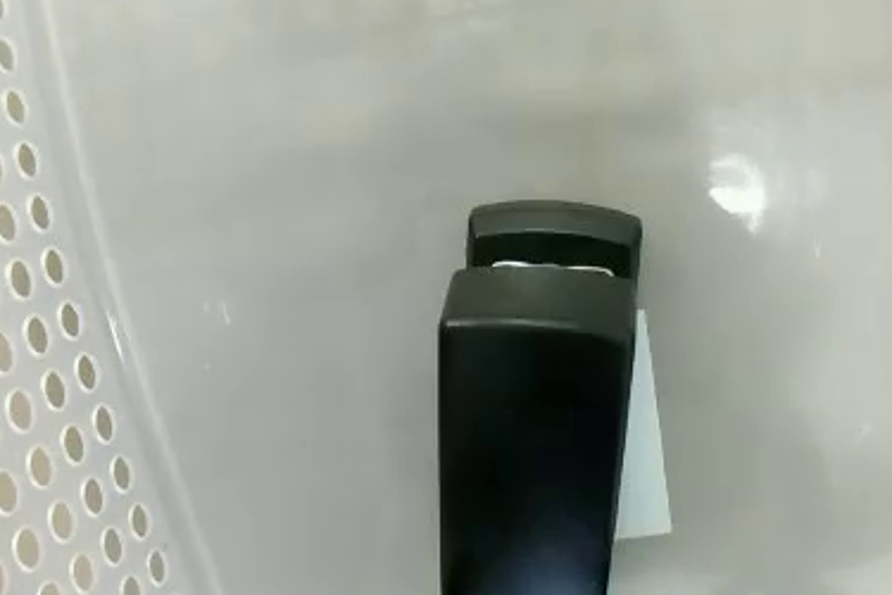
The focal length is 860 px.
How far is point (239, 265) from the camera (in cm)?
17.6
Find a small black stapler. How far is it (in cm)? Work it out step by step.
Location: (531, 529)
Edges: (441, 494), (619, 504)
Span in pixels = sqrt((619 - 441)^2 + (504 - 494)^2) = 178 px
True span ≈ 2.8 cm
Depth = focal length * true span / span in pixels = 860 * 2.8 / 178 = 13.5 cm
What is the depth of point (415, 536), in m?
0.193
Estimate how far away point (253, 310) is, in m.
0.179
